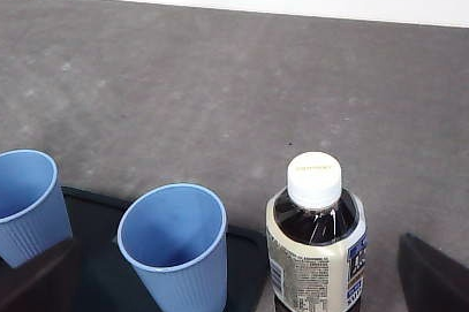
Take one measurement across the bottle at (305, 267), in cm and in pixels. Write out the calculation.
Real span ~ 5.7 cm
Endpoints: (271, 269), (363, 264)
Apparent span = sqrt((363 - 271)**2 + (269 - 264)**2) = 92 px
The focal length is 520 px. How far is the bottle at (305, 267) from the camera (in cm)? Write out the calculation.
Depth = focal length * real span / apparent span = 520 * 5.7 / 92 = 32.2 cm
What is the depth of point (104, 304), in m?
0.467
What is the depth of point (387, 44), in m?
0.726
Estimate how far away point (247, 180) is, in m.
0.565
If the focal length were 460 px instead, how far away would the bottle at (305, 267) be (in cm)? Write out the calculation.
Depth = focal length * real span / apparent span = 460 * 5.7 / 92 = 28.5 cm
